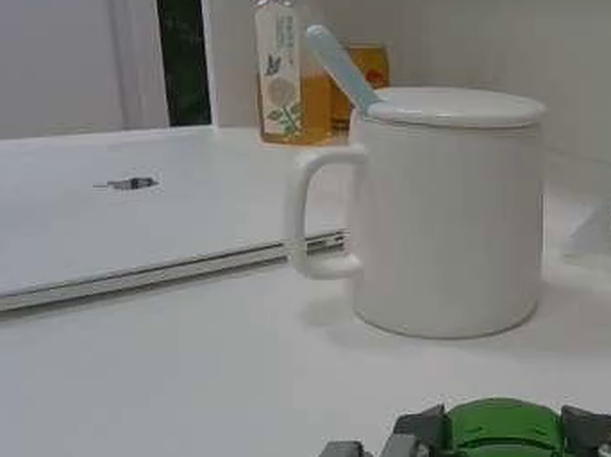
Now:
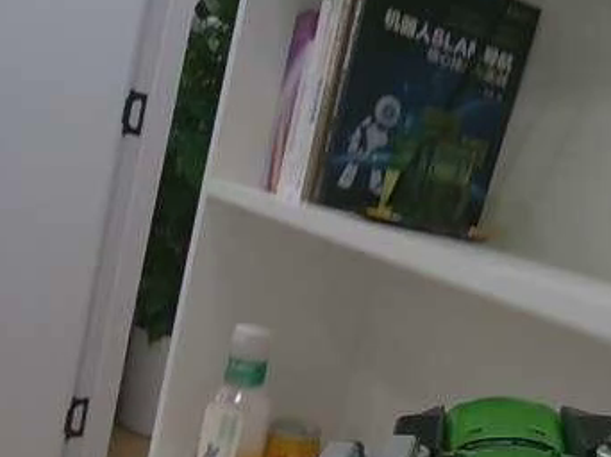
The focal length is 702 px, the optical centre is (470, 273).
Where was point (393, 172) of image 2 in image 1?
out of view
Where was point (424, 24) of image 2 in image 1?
out of view
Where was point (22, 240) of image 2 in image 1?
[26, 31]
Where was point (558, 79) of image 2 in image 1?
out of view
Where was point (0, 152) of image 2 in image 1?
out of view
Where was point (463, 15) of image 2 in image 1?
out of view
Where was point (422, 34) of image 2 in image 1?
out of view
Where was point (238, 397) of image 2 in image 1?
out of view
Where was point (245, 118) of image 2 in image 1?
out of view
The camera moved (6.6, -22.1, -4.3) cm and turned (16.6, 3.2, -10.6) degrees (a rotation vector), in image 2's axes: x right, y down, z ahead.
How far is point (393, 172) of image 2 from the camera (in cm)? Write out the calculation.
In image 1: out of view, so can't triangulate
Depth ≈ 70.6 cm
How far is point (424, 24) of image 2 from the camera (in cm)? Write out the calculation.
In image 1: out of view, so can't triangulate
Depth ≈ 69.5 cm
